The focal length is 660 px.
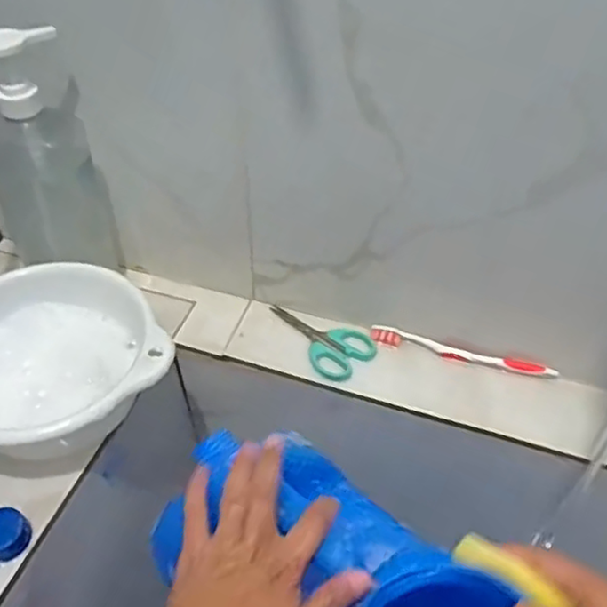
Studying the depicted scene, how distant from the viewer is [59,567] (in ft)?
1.819

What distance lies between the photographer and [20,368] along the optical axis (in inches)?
23.44

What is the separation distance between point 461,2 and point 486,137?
0.100 metres

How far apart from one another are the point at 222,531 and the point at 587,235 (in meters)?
0.352

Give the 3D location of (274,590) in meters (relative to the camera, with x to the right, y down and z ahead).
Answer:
(-0.018, 0.171, 0.389)

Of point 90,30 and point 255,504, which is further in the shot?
point 90,30

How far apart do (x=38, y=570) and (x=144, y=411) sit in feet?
0.539

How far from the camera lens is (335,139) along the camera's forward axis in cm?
55.3

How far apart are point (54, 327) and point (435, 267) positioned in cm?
36.1

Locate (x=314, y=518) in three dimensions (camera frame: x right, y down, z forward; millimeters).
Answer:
(7, 138, 421)

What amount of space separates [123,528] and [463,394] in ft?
1.145

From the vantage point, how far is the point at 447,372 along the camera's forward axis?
2.101ft

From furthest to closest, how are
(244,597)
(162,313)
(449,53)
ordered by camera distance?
(162,313) > (449,53) > (244,597)

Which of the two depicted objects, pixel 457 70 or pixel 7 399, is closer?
pixel 457 70

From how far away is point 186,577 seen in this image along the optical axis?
39.4 cm

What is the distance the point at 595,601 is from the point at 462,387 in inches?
11.43

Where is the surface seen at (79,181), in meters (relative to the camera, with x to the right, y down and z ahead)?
(-0.208, -0.113, 0.615)

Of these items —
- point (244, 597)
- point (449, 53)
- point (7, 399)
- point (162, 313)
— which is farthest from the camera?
point (162, 313)

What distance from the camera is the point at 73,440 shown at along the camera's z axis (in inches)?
24.13

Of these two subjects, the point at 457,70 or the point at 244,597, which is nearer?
the point at 244,597

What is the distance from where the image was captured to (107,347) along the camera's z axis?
0.618 meters

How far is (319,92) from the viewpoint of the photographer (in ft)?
1.744

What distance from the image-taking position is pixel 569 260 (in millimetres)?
540
